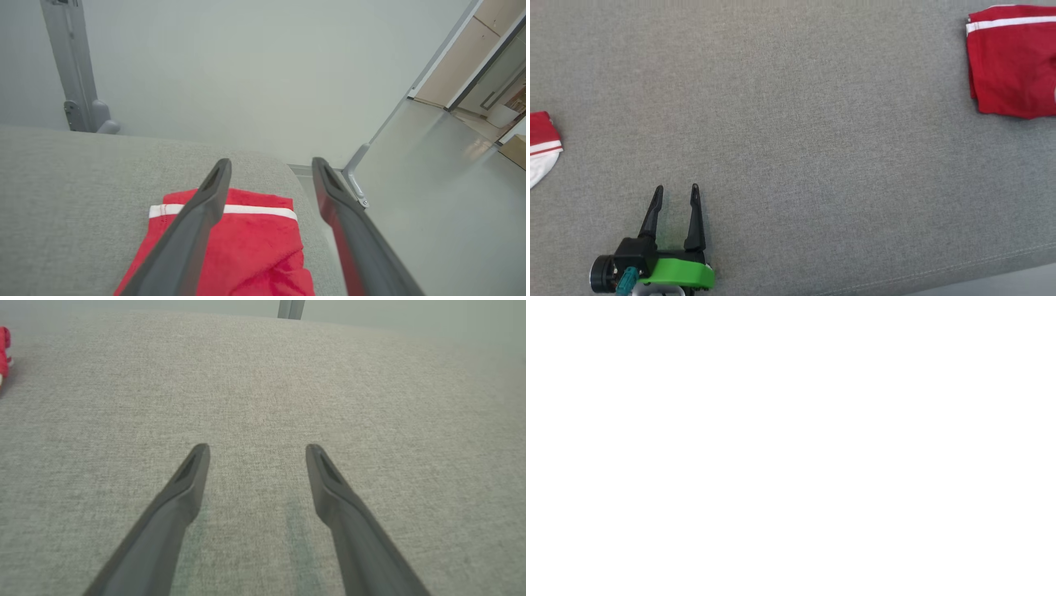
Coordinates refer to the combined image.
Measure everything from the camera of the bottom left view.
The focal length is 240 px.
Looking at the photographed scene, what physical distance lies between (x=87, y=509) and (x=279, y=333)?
9.94 inches

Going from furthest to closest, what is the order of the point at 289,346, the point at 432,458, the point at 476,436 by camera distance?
the point at 289,346, the point at 476,436, the point at 432,458

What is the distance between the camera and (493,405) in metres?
0.23

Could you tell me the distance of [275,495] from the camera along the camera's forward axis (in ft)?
0.43

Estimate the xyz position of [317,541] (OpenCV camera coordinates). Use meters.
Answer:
(0.026, 0.045, 0.119)

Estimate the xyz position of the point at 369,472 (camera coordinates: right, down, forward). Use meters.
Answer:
(0.065, 0.015, 0.149)

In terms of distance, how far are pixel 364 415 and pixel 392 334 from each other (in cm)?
23.3

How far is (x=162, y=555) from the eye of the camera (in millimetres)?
66

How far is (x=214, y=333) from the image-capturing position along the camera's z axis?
0.818 feet

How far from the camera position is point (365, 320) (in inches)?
27.74

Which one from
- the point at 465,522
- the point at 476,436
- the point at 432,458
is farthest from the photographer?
the point at 476,436

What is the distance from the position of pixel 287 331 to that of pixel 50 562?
0.29 meters

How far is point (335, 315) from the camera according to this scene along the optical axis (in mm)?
681

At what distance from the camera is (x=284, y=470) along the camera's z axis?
0.14 m

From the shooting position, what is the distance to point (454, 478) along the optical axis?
0.517 feet

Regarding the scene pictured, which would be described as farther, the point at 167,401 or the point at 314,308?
the point at 314,308

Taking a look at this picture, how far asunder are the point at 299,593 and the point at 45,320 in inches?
13.58

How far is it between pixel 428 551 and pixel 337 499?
0.279 feet

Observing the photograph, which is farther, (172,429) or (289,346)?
(289,346)

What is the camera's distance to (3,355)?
147 mm

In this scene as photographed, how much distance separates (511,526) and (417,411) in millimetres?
97

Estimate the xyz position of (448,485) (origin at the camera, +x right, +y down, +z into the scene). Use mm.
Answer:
(115, 23, 153)

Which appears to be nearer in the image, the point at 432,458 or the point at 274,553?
the point at 274,553
